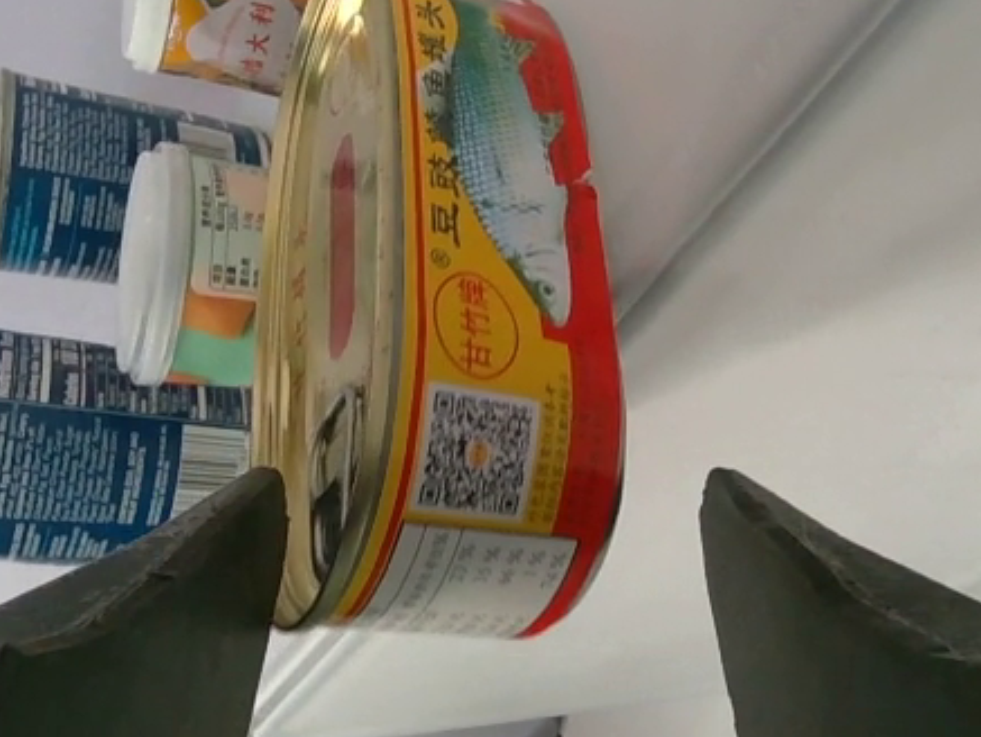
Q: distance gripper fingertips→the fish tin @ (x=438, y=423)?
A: Approximately 3.1 cm.
